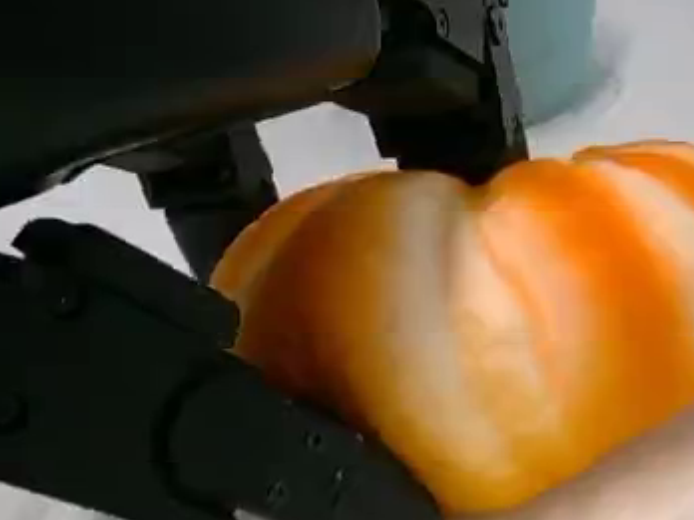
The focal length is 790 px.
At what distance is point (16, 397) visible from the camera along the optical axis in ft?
0.258

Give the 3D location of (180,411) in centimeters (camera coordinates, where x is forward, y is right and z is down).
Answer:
(8.8, -1.8, 1.7)

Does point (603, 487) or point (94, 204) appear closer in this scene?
point (603, 487)

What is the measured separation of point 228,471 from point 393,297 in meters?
0.035

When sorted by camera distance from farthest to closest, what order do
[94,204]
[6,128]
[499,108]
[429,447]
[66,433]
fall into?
[94,204], [499,108], [429,447], [66,433], [6,128]

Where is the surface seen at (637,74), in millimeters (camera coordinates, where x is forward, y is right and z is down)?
(254, 96, -61)

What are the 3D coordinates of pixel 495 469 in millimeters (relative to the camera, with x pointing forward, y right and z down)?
(114, 22, 31)

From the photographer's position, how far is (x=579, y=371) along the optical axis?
0.113 meters

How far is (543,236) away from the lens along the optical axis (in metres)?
0.118

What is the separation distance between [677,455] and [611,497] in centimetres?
1.4

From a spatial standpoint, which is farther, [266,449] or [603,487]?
[603,487]

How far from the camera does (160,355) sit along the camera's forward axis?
0.088 m

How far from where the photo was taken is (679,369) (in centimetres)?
11.9

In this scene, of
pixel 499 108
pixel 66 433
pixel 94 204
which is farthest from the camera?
pixel 94 204

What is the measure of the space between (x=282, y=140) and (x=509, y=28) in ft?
0.356

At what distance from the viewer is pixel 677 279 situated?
119mm

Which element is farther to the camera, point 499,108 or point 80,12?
point 499,108

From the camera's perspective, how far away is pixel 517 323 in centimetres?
11.3

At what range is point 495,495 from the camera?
116mm

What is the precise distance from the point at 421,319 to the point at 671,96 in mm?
162

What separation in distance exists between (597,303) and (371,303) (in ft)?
0.110

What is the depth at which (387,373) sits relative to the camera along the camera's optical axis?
11.2cm
